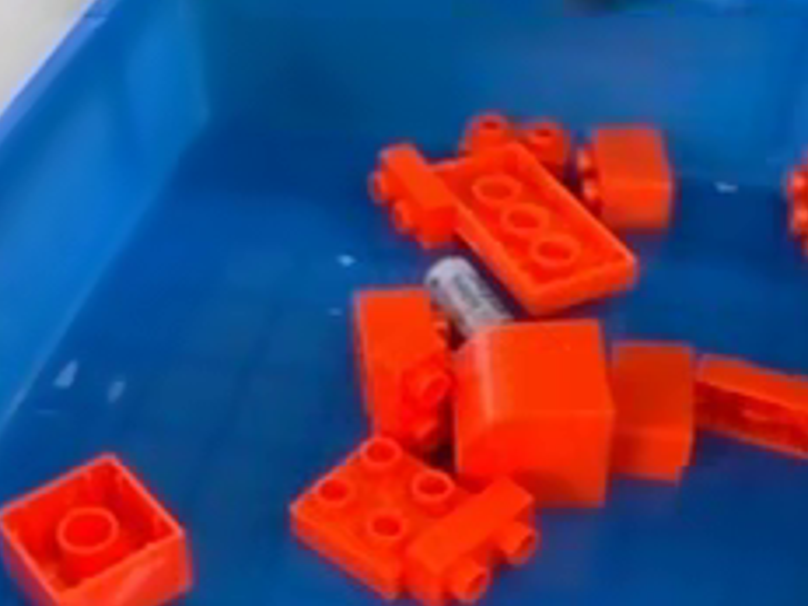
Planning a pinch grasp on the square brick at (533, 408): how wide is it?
The square brick at (533, 408): about 1.3in.
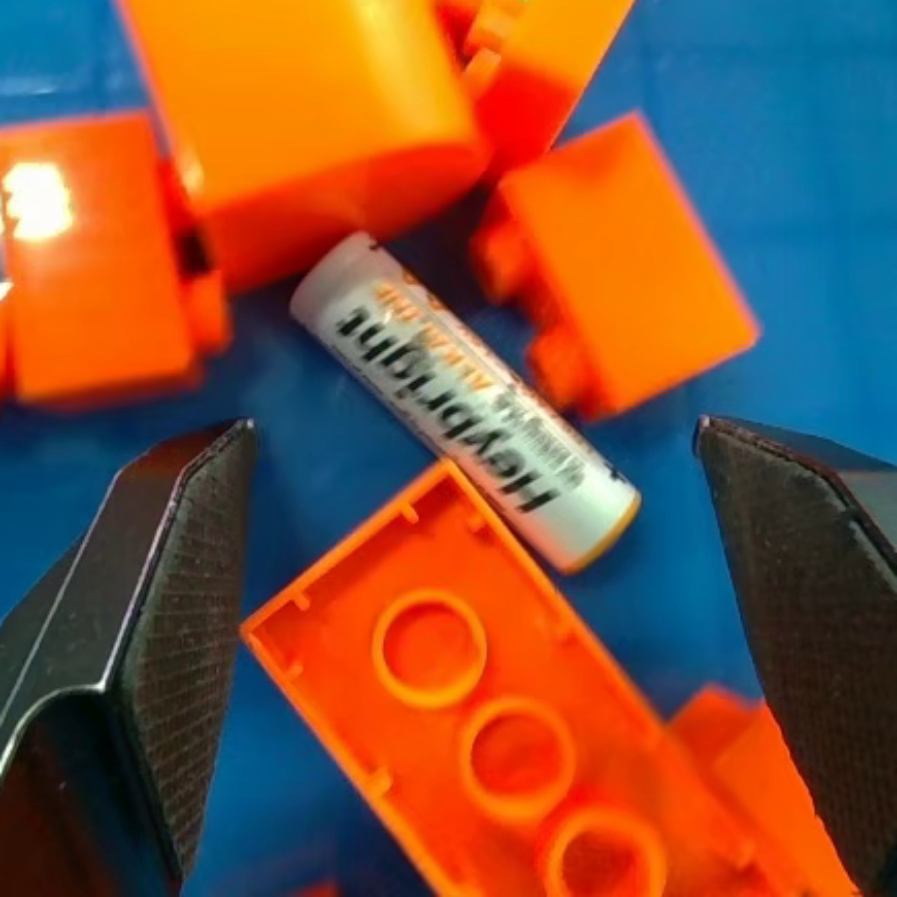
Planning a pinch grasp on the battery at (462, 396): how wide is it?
The battery at (462, 396): about 0.6in.
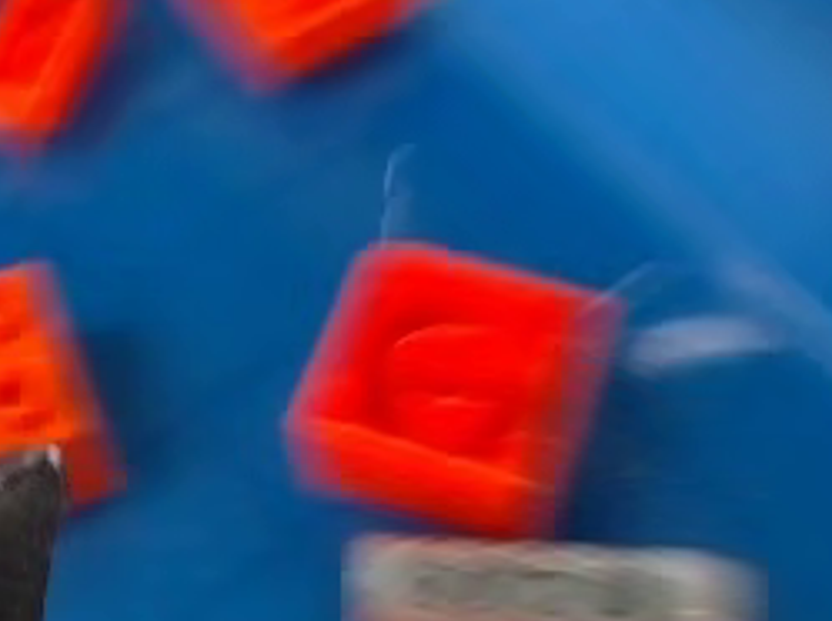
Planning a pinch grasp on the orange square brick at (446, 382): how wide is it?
The orange square brick at (446, 382): about 1.5in.
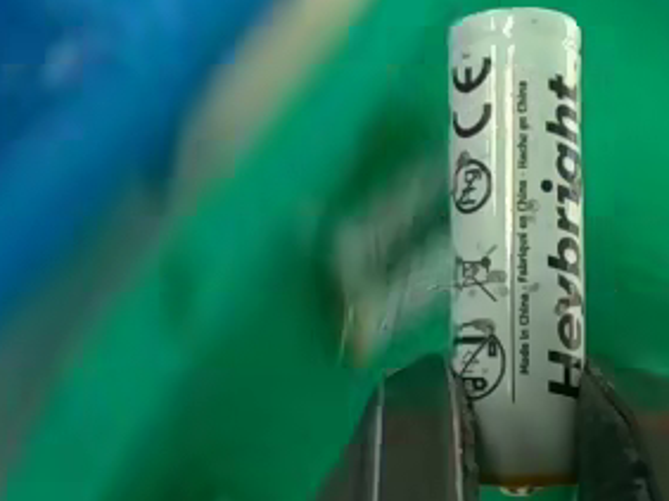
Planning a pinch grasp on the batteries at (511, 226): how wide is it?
The batteries at (511, 226): about 0.5in.
